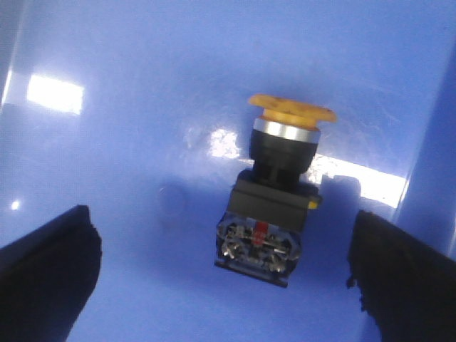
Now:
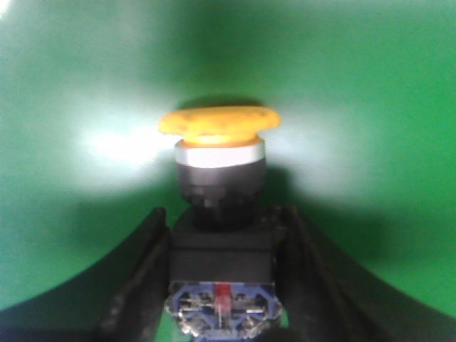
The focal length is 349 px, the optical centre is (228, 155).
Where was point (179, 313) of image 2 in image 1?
moved
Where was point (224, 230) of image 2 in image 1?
moved
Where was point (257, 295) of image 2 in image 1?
moved
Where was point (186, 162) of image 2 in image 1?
moved
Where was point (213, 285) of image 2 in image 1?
moved
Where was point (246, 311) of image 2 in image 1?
moved
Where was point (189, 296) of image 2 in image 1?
moved
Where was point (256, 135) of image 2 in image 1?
moved
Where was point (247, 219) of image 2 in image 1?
moved
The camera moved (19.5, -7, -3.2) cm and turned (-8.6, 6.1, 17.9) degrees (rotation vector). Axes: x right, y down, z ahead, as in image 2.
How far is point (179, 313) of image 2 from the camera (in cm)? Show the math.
Match in image 1: it moved, so can't triangulate
Depth ≈ 11.0 cm
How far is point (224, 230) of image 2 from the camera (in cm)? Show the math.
Match in image 1: it moved, so can't triangulate
Depth ≈ 10.6 cm
